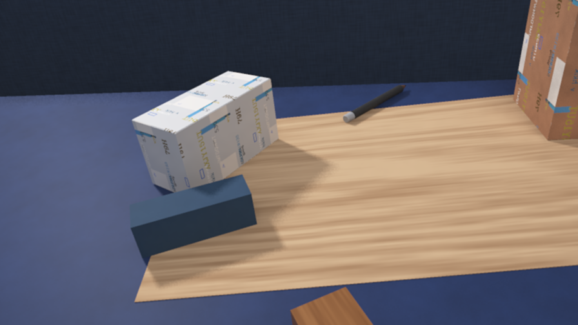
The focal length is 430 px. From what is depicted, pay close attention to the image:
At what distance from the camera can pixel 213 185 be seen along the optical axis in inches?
14.59

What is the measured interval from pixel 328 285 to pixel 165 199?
15.2 cm

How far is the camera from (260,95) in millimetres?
451

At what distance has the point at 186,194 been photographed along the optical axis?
36.3 centimetres

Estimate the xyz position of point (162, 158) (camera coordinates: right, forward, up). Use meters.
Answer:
(-0.118, 0.406, 0.004)

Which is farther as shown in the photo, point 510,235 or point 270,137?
point 270,137

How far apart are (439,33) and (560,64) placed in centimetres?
43.9

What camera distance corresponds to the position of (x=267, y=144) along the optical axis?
1.575ft

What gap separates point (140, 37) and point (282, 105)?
49.7cm

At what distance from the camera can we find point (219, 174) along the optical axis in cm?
42.8

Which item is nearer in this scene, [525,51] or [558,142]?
[558,142]

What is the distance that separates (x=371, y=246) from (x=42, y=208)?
0.320m

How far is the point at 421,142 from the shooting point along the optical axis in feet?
1.493

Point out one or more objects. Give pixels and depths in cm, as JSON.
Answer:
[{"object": "block", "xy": [191, 215], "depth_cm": 34.6}, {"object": "pen", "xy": [373, 103], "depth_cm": 52.8}, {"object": "box", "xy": [208, 131], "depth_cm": 40.2}]

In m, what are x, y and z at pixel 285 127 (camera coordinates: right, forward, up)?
(-0.004, 0.518, 0.042)

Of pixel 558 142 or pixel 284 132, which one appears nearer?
pixel 558 142

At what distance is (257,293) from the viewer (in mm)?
307

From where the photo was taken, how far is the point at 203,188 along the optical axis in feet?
1.207
